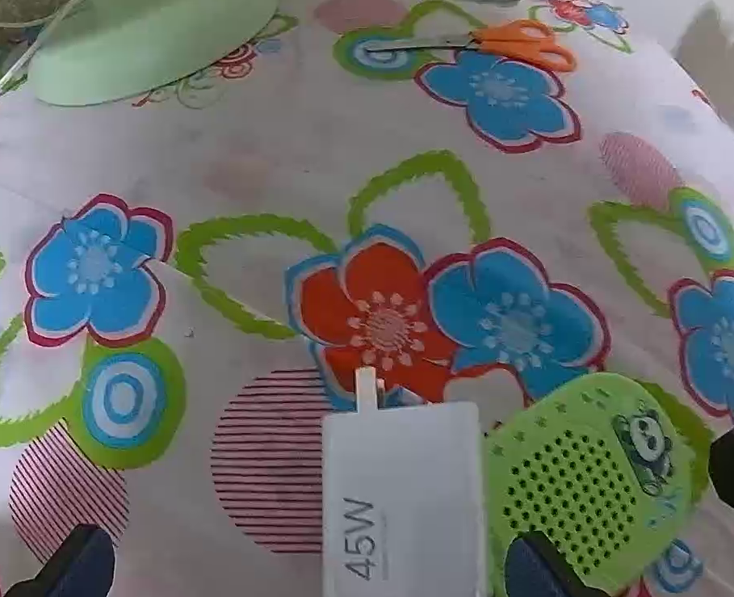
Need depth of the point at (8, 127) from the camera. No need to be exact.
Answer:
~24 cm
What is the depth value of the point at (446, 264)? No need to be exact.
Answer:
~19 cm
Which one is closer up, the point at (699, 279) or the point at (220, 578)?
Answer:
the point at (220, 578)
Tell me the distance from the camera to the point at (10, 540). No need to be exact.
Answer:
~13 cm
